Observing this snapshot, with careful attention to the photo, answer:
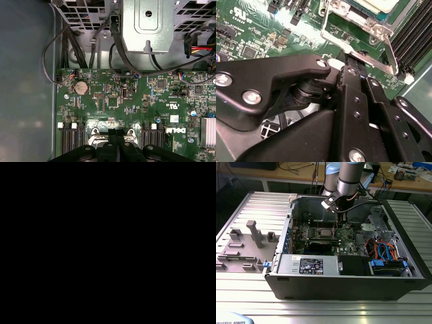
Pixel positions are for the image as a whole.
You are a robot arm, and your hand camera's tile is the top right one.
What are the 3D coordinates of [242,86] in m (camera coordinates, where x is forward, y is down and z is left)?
(0.074, 0.002, 0.029)

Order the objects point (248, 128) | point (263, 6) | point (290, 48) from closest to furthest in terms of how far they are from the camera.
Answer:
point (248, 128) < point (263, 6) < point (290, 48)

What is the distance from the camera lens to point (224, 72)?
76mm

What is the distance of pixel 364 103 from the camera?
95 millimetres

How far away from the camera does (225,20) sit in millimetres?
191

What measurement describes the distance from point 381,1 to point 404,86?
10.2cm

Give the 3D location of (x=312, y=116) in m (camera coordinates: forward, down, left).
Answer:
(0.083, 0.014, 0.004)

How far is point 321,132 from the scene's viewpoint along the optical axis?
77 millimetres

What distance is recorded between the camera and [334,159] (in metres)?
0.064

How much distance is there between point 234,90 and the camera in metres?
0.071

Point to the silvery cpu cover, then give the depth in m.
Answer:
(349, 19), 0.180 m

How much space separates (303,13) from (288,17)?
0.014 m

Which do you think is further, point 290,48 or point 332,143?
point 290,48

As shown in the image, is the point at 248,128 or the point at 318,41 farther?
the point at 318,41

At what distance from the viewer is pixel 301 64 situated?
10.4 cm

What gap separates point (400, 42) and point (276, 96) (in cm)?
14.3

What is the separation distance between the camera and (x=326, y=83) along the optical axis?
0.367 ft

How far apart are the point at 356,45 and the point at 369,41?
0.047 feet
